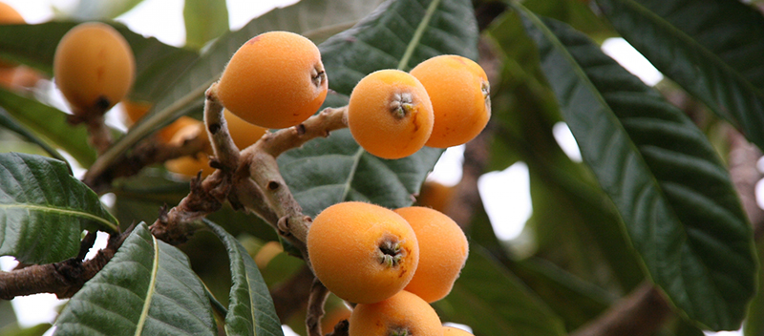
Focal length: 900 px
Prompt: Estimate the distance between the camera and the loquat fruit at 274,80.
Response: 29.6 cm

Prompt: Find which of the green leaf at 653,178 and the cluster of loquats at 420,106 lies farther from the camera.
Response: The green leaf

Prompt: Camera distance of the fruit stem at 220,131?
Response: 31.4 cm

Prompt: What's the depth of the spot at 576,80 in this frame?
Response: 47.5 cm

Prompt: Determine whether the spot at 672,130 or the spot at 382,235 is closer to the camera.
Response: The spot at 382,235

Prompt: Is distance camera to the spot at 169,285 smaller than 10 cm? Return a boolean.
Response: False

Prompt: How long would a straight line from the cluster of loquats at 420,106 to the green leaf at 653,178 be?
Response: 19.8 cm

